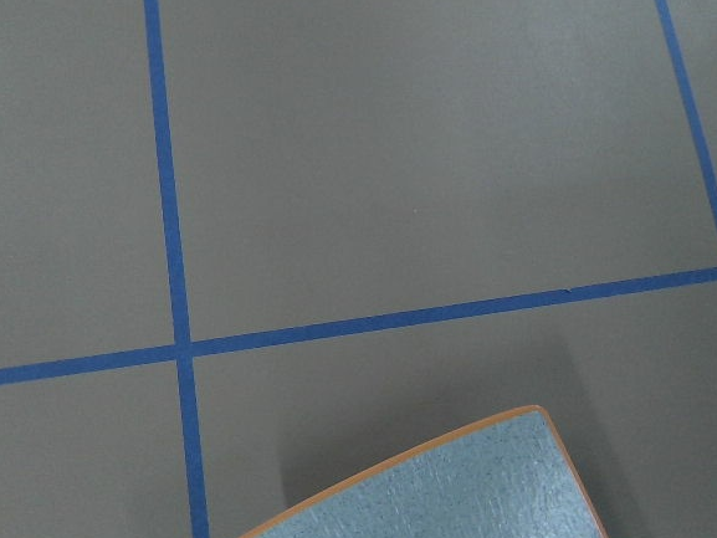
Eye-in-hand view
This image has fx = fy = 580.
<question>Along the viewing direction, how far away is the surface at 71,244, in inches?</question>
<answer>15.3 in</answer>
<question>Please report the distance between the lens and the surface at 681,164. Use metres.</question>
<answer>0.444 m</answer>
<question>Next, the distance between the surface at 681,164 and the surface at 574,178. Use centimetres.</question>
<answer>9.0 cm</answer>
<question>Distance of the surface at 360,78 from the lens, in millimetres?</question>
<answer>433 mm</answer>
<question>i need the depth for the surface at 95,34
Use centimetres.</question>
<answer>42.1 cm</answer>
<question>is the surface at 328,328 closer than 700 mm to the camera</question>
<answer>yep</answer>
